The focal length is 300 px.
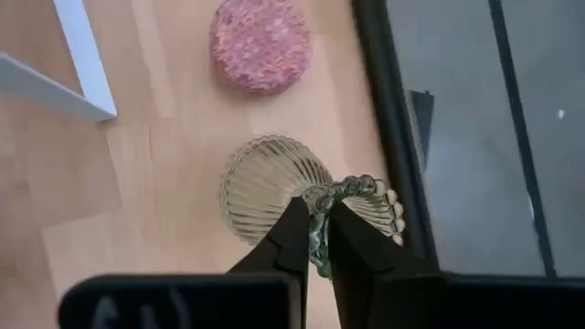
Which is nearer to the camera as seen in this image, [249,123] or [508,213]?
[249,123]

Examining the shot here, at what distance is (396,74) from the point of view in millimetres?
230

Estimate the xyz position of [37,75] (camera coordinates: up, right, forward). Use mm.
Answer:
(31, -89, 103)

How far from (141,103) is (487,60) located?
4.867ft

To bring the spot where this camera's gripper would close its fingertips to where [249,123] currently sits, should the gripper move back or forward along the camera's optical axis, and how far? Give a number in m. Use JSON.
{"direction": "forward", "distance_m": 0.107}

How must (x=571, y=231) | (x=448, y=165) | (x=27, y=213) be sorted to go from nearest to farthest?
(x=27, y=213) → (x=448, y=165) → (x=571, y=231)

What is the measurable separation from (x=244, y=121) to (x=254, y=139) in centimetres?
1.6

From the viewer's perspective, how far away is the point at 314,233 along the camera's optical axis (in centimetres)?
9.7

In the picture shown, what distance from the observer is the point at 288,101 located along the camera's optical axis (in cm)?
22.4

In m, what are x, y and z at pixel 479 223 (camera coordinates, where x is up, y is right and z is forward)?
(-0.250, 0.794, 1.237)

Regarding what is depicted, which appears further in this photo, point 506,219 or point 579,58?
point 579,58

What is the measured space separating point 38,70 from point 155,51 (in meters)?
0.07

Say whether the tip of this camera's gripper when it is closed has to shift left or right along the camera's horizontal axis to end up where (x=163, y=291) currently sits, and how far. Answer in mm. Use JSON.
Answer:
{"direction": "left", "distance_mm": 25}

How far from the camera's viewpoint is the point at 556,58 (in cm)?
134.6

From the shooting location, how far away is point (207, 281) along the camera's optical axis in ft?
0.11

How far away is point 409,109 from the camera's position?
0.23 m

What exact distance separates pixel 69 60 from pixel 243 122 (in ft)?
0.38

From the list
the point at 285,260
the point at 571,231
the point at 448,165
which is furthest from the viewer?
the point at 571,231

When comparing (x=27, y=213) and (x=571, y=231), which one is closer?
(x=27, y=213)

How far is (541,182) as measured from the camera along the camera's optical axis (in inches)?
51.74

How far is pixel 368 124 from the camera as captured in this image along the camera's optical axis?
0.791 ft

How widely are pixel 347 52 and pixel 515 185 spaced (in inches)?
56.35

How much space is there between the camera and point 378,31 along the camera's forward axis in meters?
0.23

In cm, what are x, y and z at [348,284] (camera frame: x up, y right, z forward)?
(-3.0, 1.5, 7.4)

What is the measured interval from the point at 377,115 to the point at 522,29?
1.52m

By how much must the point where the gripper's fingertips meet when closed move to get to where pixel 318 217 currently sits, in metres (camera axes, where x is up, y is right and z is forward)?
(0.001, -0.001, -0.011)

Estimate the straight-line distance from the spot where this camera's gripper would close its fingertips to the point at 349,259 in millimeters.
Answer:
36
